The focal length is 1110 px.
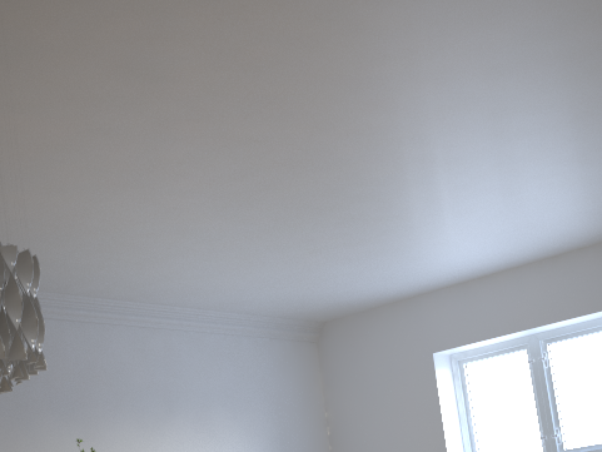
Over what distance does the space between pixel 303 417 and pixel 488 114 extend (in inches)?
143

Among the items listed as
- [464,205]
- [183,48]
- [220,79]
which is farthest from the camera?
[464,205]

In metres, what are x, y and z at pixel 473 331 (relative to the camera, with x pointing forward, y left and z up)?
(6.80, -1.07, -0.65)

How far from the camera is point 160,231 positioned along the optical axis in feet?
16.7

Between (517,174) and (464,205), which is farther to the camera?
(464,205)

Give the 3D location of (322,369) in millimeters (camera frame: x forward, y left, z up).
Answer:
(7548, -145, -985)

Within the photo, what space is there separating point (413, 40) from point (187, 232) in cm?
198

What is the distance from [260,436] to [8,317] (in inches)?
183

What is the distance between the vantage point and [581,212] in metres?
5.62

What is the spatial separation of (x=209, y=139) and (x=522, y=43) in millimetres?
1179

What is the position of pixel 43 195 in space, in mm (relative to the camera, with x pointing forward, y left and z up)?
(4445, 1008, 113)

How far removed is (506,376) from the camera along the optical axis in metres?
6.88

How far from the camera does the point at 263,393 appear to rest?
7.06 metres

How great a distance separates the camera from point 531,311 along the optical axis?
6.55 m

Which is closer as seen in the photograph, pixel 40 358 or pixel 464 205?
pixel 40 358

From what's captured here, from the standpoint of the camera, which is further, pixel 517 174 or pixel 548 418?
pixel 548 418

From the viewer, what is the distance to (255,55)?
3453 mm

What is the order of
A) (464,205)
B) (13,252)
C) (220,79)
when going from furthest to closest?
(464,205) → (220,79) → (13,252)

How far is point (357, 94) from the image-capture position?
383 centimetres

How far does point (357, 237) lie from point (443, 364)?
1791 millimetres

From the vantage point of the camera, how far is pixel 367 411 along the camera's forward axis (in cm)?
724

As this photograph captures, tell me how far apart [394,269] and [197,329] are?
1299mm

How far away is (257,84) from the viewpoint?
3658 mm
